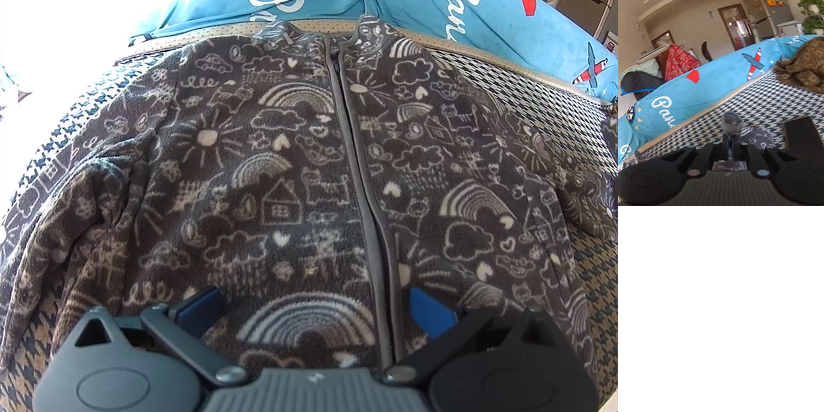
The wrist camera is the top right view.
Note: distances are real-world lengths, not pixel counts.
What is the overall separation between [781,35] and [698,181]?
218.4cm

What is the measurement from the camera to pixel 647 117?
0.422 meters

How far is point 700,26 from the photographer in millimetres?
3219

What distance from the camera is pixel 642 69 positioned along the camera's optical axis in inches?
42.24

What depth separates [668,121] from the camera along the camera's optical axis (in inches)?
17.70

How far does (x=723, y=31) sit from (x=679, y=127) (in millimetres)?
3856

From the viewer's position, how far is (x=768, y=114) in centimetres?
31.7

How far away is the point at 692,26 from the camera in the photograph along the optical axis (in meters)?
3.170

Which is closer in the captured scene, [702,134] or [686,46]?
[702,134]

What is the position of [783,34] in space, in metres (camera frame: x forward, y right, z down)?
(1.486, 0.990, -1.141)

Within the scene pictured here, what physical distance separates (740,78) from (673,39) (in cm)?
373.8

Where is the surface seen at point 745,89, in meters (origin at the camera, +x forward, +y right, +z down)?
(0.513, 0.108, -0.060)

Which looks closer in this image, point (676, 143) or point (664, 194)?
point (664, 194)

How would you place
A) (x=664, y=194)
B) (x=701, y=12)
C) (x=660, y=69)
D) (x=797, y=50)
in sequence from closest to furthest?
(x=664, y=194), (x=797, y=50), (x=660, y=69), (x=701, y=12)

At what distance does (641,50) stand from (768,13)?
2.515m

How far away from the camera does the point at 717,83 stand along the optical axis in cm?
51.0

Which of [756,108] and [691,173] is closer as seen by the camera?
[691,173]

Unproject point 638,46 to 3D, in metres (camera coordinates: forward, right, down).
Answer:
(1.762, -1.707, -1.175)

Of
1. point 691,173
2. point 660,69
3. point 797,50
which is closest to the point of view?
point 691,173

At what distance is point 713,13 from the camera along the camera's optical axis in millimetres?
3098

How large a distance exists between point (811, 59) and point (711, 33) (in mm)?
3749

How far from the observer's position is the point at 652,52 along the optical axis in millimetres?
1034

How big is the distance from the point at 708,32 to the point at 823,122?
396.5 centimetres
